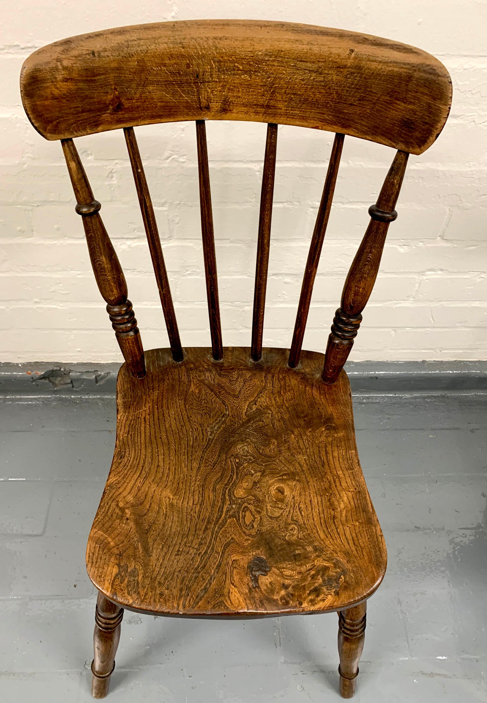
<question>Please estimate how far the turned stile at column 105, row 263 lies from the chair leg at column 104, row 644.</question>
<answer>48.8 cm</answer>
<question>Compute the depth of the chair leg at column 104, row 644 in camera coordinates.</question>
<answer>110.0 cm</answer>
<question>Verify: width of the chair seat at column 234, row 490 > 20 cm?</question>
<answer>Yes</answer>
